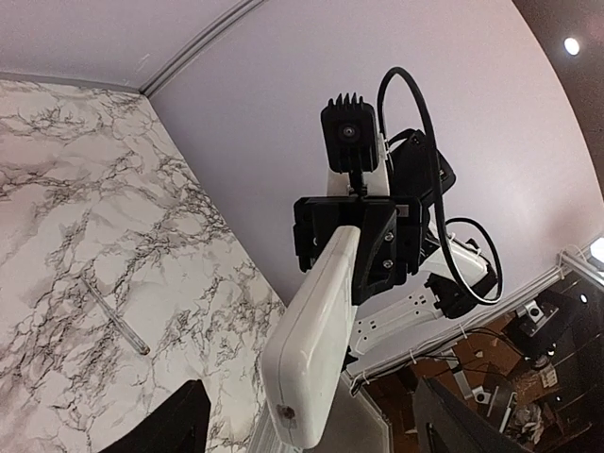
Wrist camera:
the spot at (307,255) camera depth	0.270 meters
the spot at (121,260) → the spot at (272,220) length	0.427 meters
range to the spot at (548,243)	0.692 meters
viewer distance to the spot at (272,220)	0.790 meters
